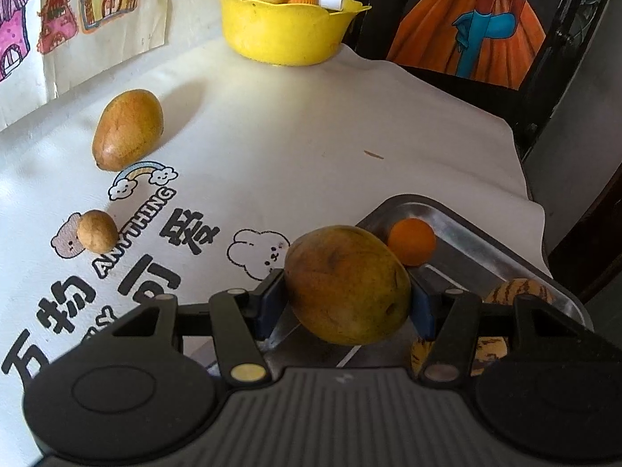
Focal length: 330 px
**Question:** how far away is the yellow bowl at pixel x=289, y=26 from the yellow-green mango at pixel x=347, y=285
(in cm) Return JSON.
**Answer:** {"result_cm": 33.1}

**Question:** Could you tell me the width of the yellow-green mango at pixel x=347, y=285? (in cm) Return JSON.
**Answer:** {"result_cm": 4.8}

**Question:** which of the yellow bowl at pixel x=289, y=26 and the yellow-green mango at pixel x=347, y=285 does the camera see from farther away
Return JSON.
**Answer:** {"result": "yellow bowl"}

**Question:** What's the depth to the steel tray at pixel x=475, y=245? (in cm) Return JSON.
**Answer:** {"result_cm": 24.7}

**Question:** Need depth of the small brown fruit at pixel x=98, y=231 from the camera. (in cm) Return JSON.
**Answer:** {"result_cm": 15.4}

